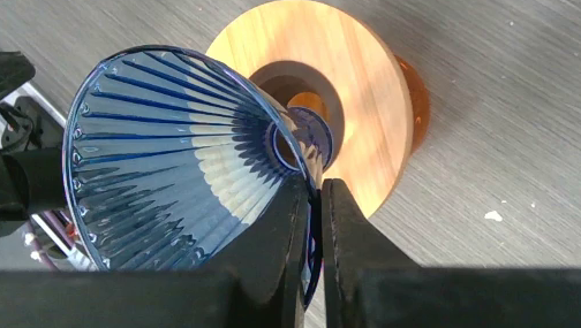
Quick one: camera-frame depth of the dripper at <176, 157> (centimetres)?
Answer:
I'd say 18.4 cm.
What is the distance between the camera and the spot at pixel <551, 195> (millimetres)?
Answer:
I'd estimate 319 mm.
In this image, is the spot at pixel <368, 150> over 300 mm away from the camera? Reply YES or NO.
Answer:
NO
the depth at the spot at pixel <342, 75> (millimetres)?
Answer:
The camera is 227 mm from the spot at pixel <342, 75>.
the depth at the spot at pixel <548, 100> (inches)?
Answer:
Estimated at 12.2 in.
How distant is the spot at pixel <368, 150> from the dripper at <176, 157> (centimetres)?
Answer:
roughly 8.7 cm
